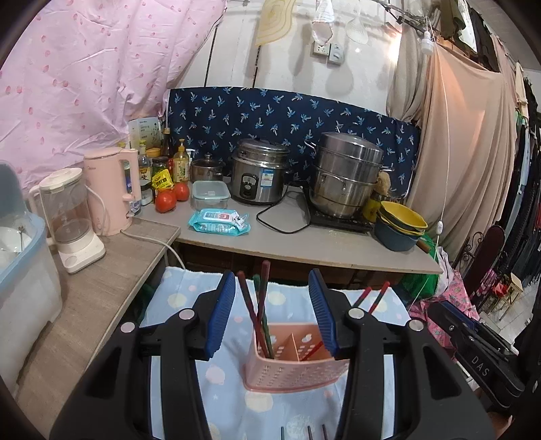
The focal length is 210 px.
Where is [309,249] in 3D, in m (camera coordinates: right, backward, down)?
(0.127, -0.672, 0.098)

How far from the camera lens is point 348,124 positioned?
962 millimetres

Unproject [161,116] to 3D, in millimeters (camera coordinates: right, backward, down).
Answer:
(-624, -964, -590)

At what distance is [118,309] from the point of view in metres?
0.306

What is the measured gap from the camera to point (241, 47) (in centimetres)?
87.4

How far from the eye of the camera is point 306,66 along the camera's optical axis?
3.037 feet

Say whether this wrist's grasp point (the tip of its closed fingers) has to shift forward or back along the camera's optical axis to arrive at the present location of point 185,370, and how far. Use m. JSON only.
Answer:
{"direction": "back", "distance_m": 0.082}

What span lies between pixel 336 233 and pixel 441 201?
0.798 metres

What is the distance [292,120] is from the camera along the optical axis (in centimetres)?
97.2

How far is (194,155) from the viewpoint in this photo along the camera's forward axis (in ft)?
3.692

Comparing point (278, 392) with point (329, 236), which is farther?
point (329, 236)

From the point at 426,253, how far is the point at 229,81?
137.2 centimetres

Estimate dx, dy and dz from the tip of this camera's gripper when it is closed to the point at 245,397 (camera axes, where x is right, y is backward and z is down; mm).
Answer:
(-44, -127, 269)

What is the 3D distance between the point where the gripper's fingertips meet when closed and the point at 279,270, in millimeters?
607

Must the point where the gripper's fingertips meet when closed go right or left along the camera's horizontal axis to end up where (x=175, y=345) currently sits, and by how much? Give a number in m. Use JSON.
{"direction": "left", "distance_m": 0.033}

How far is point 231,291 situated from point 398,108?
4.348 ft

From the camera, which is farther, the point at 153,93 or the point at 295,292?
the point at 153,93

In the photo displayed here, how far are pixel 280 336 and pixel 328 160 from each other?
652mm

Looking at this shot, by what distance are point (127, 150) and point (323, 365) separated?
645 mm

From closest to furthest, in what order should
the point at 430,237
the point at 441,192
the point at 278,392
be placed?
the point at 278,392 < the point at 441,192 < the point at 430,237

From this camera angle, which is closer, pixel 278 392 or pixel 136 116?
pixel 278 392

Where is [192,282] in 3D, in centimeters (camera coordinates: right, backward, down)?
(-19.6, -47.8, 15.8)

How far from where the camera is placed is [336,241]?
29.38 inches

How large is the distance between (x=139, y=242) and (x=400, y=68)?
4.975ft

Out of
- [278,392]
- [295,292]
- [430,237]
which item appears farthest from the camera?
[430,237]

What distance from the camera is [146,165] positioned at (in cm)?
76.4

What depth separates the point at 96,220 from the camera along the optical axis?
1.473ft
